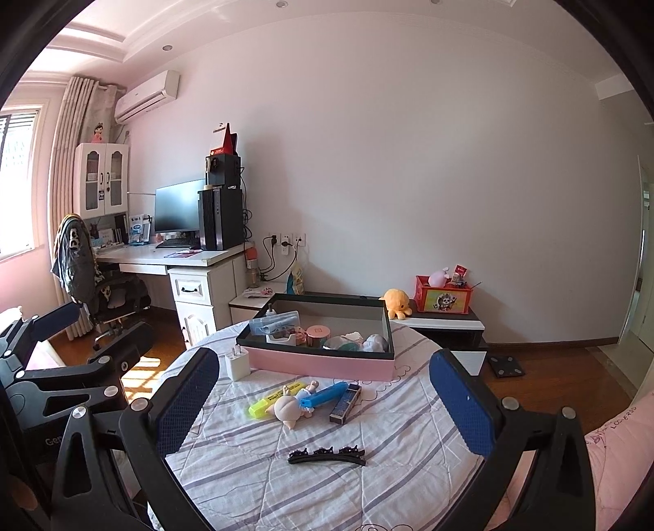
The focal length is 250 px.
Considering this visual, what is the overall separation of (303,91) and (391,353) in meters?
1.697

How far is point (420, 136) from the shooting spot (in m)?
1.301

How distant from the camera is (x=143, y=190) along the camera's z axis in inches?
70.03

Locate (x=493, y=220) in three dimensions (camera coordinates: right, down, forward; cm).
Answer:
(111.7, -38.6, 134.0)

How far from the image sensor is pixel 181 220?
158.7 cm

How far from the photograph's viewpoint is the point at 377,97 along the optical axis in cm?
127.5

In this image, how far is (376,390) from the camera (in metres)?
0.379

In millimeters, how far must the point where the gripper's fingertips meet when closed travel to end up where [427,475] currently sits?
247

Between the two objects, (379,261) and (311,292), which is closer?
(379,261)

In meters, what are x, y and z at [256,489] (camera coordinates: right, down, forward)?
(-0.073, 0.233, 0.201)

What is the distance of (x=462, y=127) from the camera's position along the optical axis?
1.218 meters

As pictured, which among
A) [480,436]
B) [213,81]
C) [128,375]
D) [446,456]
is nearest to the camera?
[480,436]

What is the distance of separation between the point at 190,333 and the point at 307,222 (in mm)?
1011

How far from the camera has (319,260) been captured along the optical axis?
1.640 meters

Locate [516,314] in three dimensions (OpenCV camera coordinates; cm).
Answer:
(144.1, 25.9, 145.5)

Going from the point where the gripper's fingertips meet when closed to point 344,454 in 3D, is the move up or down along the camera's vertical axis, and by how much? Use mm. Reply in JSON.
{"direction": "down", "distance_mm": 175}

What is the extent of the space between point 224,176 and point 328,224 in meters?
0.716

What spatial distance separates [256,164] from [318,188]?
1.534 feet

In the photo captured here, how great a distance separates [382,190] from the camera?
56.87 inches

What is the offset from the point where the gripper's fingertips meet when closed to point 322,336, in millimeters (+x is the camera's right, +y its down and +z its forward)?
(-1, 67, 320)

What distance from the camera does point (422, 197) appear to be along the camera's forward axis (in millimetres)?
1406

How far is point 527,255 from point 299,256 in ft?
5.341

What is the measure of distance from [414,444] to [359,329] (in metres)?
0.334

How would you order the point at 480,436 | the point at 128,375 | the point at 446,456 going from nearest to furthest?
the point at 480,436, the point at 446,456, the point at 128,375

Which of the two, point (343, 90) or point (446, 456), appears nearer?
point (446, 456)

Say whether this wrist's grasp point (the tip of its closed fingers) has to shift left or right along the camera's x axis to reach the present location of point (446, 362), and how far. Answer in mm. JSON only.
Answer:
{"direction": "right", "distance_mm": 51}

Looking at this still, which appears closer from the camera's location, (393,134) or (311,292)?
(393,134)
